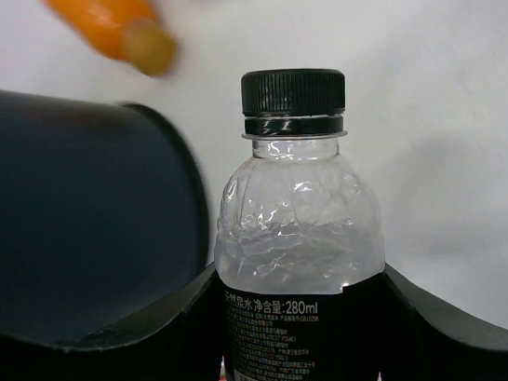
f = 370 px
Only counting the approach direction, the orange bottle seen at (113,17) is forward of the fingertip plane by 22.5cm.
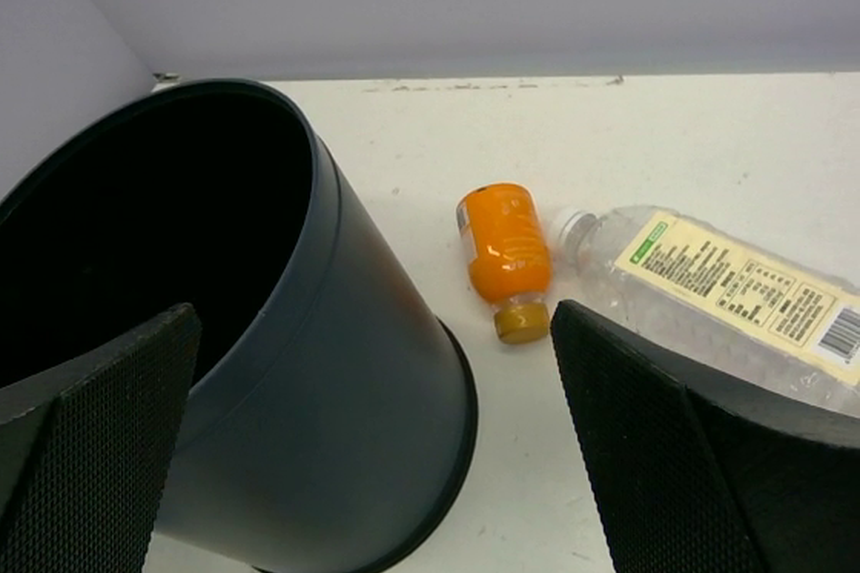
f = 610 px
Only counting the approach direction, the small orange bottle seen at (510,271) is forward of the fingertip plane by 17.9cm.
